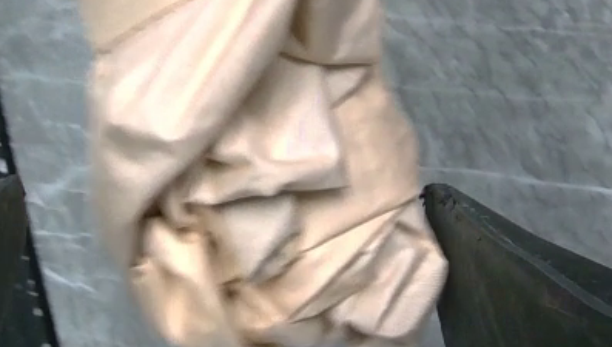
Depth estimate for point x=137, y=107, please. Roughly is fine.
12cm
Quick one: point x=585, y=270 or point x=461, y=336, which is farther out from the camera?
point x=461, y=336
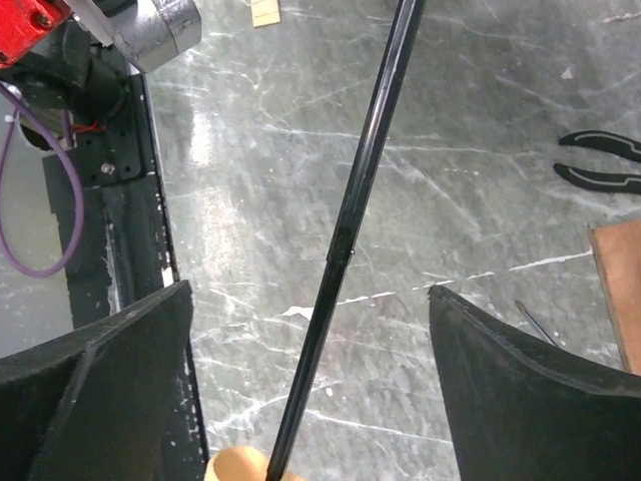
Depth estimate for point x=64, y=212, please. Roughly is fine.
48cm
